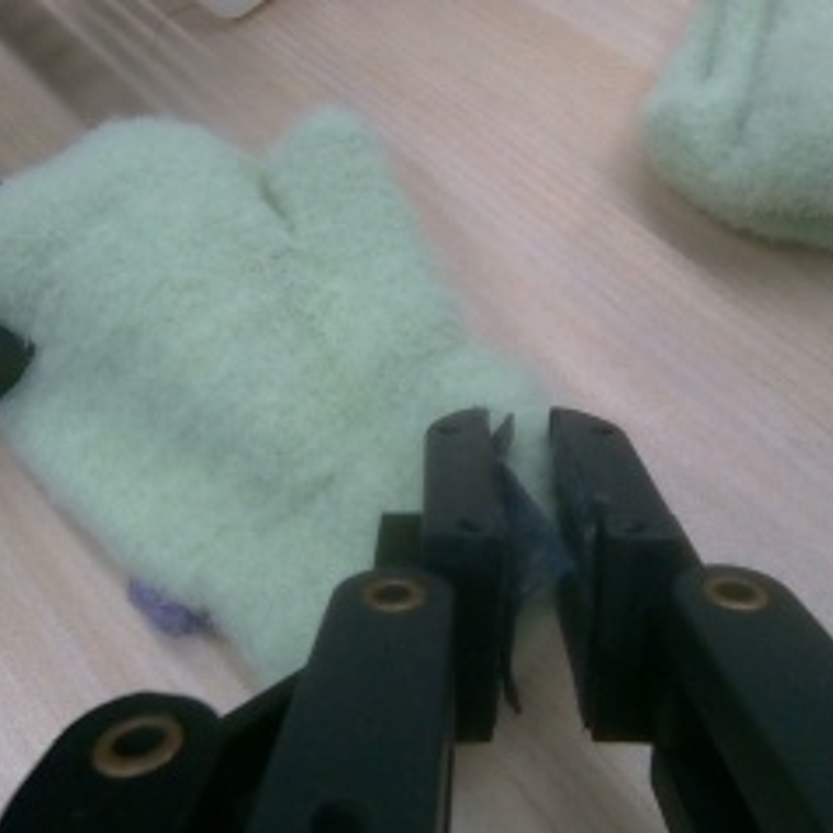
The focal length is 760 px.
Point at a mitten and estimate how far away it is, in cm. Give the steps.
Location: (232, 351)
Edge pixels: (46, 482), (428, 254)
Span in pixels = sqrt((428 - 46)^2 + (482 - 254)^2) = 445 px
True span ≈ 6.5 cm
Depth = focal length * true span / span in pixels = 760 * 6.5 / 445 = 11.1 cm
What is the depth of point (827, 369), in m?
0.125
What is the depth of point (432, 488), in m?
0.082
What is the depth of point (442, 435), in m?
0.093
